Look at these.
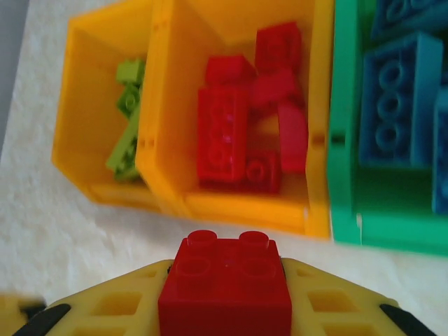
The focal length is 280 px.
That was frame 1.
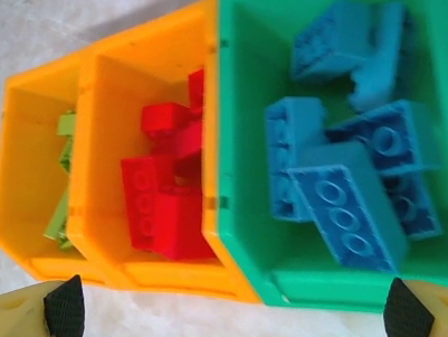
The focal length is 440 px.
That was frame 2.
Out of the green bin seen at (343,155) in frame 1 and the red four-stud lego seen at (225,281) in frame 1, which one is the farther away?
the green bin
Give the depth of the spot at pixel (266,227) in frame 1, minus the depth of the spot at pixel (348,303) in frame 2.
-38mm
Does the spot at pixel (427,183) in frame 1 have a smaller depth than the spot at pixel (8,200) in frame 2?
yes
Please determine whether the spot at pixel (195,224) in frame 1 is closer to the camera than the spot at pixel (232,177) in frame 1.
no
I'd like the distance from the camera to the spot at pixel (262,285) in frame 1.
65mm
